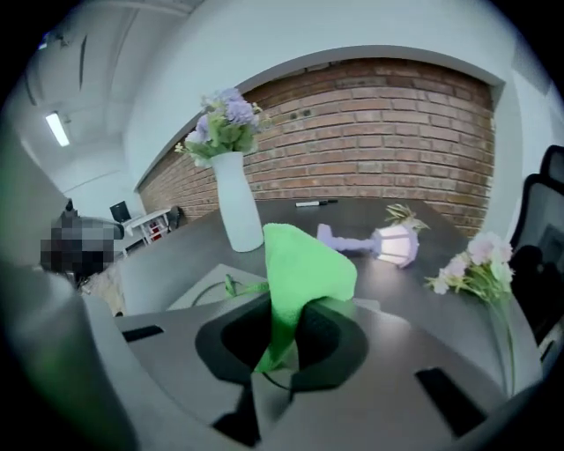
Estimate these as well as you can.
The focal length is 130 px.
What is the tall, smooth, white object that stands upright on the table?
A vase.
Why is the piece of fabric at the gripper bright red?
It is not red; it is green.
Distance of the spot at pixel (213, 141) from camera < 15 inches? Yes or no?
Yes.
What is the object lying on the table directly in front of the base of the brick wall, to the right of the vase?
A marker pen.
